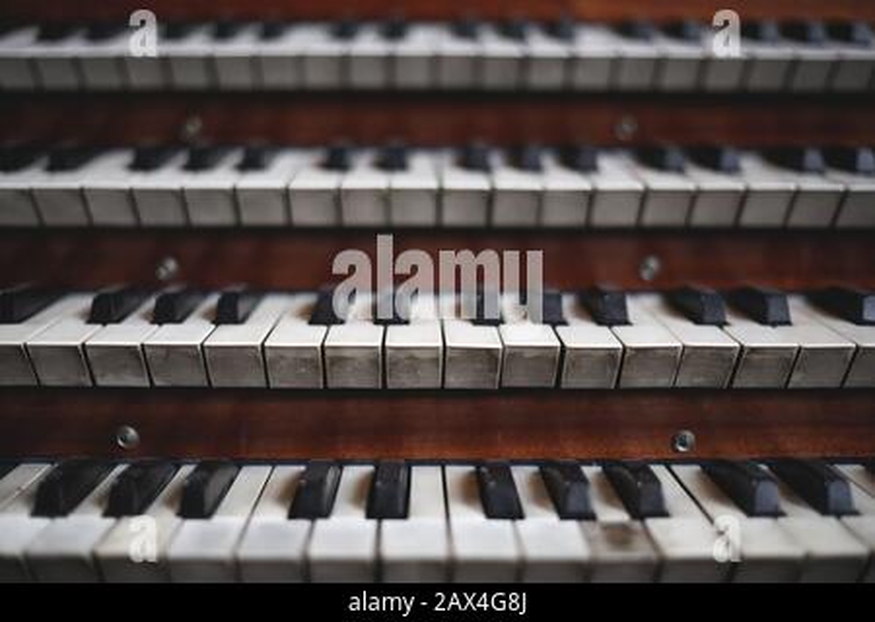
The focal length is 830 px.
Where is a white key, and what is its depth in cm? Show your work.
Location: (745, 533)
Endpoints: (675, 465), (794, 582)
Size in pixels = √((794 − 675)² + (582 − 465)²) = 167 px
Real size ≈ 5.5 cm
Distance = focal length × real size / size in pixels = 830 × 5.5 / 167 = 27.3 cm
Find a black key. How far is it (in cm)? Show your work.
Location: (69, 486)
Endpoints: (34, 512), (109, 463)
Size in pixels = √((109 − 34)² + (512 − 463)²) = 90 px
Real size ≈ 3.1 cm
Distance = focal length × real size / size in pixels = 830 × 3.1 / 90 = 28.6 cm
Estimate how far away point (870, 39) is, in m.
0.342
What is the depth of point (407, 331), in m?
0.304
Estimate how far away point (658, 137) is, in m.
0.351
